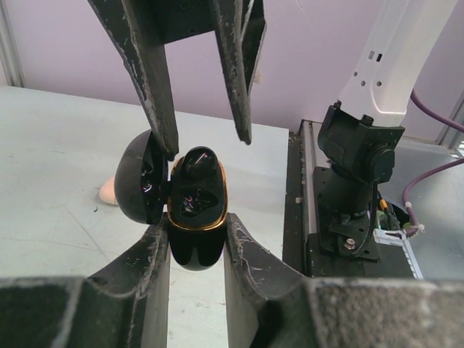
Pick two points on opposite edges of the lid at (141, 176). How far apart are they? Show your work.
Real size ≈ 1.9 cm
Edge pixels: (115, 176), (167, 176)
Size in the image = 167 - 115 = 52 px
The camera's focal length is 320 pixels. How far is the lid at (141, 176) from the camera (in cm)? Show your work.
Distance from the camera = focal length · real size / size in the image = 320 · 1.9 / 52 = 11.7 cm
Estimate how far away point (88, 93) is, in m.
0.800
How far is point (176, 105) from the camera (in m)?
0.769
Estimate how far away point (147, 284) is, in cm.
7.2
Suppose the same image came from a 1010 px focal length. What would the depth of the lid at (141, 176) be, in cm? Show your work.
Distance from the camera = focal length · real size / size in the image = 1010 · 1.9 / 52 = 36.9 cm
